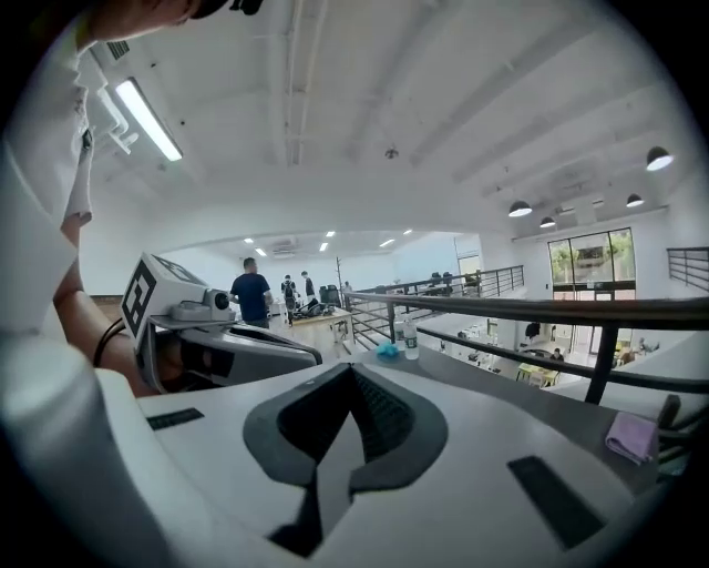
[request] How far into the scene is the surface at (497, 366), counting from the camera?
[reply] 436 cm
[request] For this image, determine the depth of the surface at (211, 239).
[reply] 230 cm
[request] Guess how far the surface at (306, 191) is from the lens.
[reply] 277 cm
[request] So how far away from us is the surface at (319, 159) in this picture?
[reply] 281 cm
